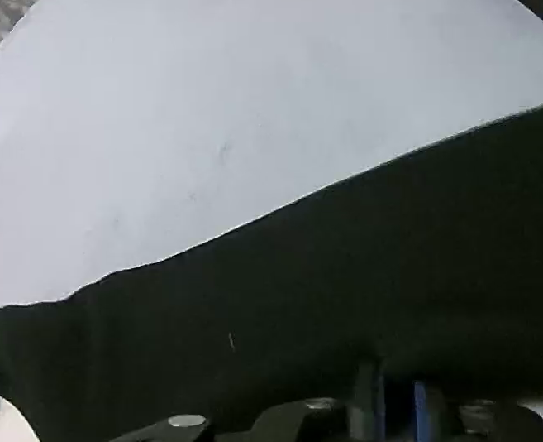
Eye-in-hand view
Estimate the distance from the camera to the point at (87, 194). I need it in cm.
Maybe 40.1 cm.
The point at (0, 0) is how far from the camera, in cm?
Around 222.8 cm.
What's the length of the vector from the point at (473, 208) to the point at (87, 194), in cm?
Best guess: 29.1 cm.
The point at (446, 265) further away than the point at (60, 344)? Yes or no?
no
